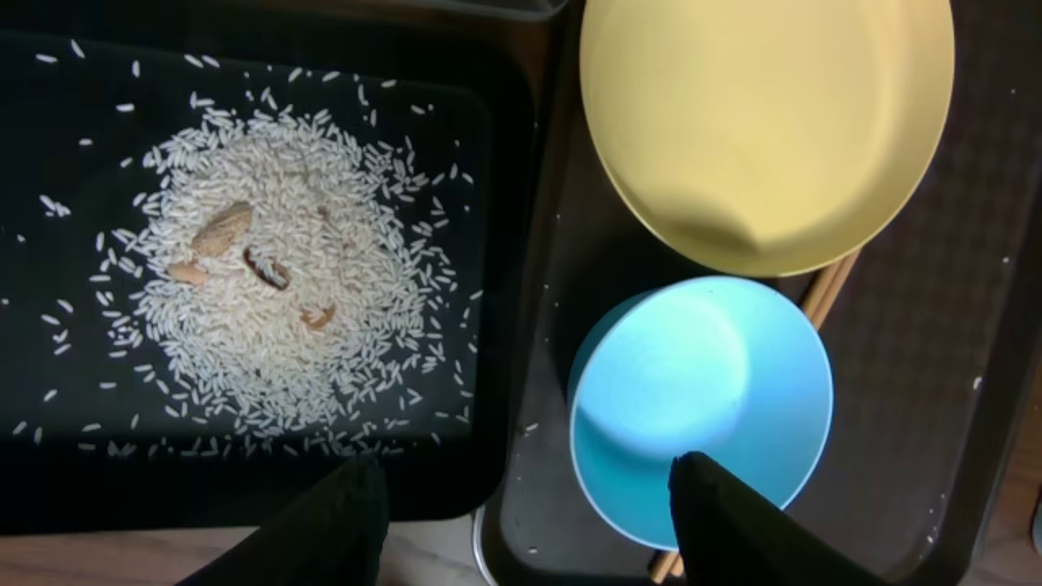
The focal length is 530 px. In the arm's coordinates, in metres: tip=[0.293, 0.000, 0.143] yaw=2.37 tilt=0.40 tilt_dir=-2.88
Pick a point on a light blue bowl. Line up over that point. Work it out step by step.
Light blue bowl: pixel (704, 375)
Going straight down, the gripper lands at: (453, 329)
Error right in the image ≈ 0.126 m
Error up in the image ≈ -0.026 m
Image right, in the arm's axes = (cos(yaw), sin(yaw)) = (cos(2.37), sin(2.37)) = (-0.717, 0.697)
Image up, in the arm's axes = (-sin(yaw), cos(yaw)) = (-0.697, -0.717)
Move = error right × image right + error up × image up = 0.126 × (-0.717, 0.697) + (-0.026) × (-0.697, -0.717) = (-0.072, 0.106) m
Goal = tip + move = (0.293, 0.000) + (-0.072, 0.106) = (0.221, 0.106) m
Distance to move = √((-0.072)² + 0.106²) = 0.128 m
Lined up to begin with (within 0.02 m)? 0.128 ≥ 0.02, so no
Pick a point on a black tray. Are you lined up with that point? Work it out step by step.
Black tray: pixel (935, 319)
Going straight down, the gripper lands at: (453, 329)
Error right in the image ≈ 0.268 m
Error up in the image ≈ -0.002 m
Image right, in the arm's axes = (cos(yaw), sin(yaw)) = (cos(2.37), sin(2.37)) = (-0.717, 0.697)
Image up, in the arm's axes = (-sin(yaw), cos(yaw)) = (-0.697, -0.717)
Move = error right × image right + error up × image up = 0.268 × (-0.717, 0.697) + (-0.002) × (-0.697, -0.717) = (-0.191, 0.188) m
Goal = tip + move = (0.293, 0.000) + (-0.191, 0.188) = (0.102, 0.188) m
Distance to move = √((-0.191)² + 0.188²) = 0.268 m
Lined up (within 0.02 m)? 0.268 ≥ 0.02, so no
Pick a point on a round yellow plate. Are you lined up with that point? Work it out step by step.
Round yellow plate: pixel (766, 103)
Going straight down, the gripper lands at: (453, 329)
Error right in the image ≈ 0.149 m
Error up in the image ≈ 0.108 m
Image right, in the arm's axes = (cos(yaw), sin(yaw)) = (cos(2.37), sin(2.37)) = (-0.717, 0.697)
Image up, in the arm's axes = (-sin(yaw), cos(yaw)) = (-0.697, -0.717)
Move = error right × image right + error up × image up = 0.149 × (-0.717, 0.697) + 0.108 × (-0.697, -0.717) = (-0.182, 0.026) m
Goal = tip + move = (0.293, 0.000) + (-0.182, 0.026) = (0.111, 0.026) m
Distance to move = √((-0.182)² + 0.026²) = 0.184 m
Lined up (within 0.02 m)? 0.184 ≥ 0.02, so no
